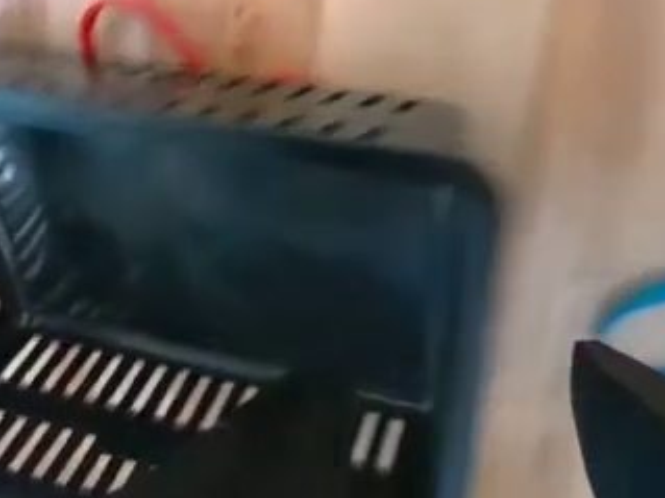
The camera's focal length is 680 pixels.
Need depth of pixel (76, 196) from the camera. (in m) Approximately 0.180 m.
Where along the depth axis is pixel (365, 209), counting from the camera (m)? It's roughly 0.155 m from the lens.
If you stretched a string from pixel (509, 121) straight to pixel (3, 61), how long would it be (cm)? About 10.4 cm apart.
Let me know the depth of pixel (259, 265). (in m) Maybe 0.175 m.
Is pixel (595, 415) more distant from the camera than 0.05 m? yes
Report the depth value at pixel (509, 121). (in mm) I'd estimate 137 mm.
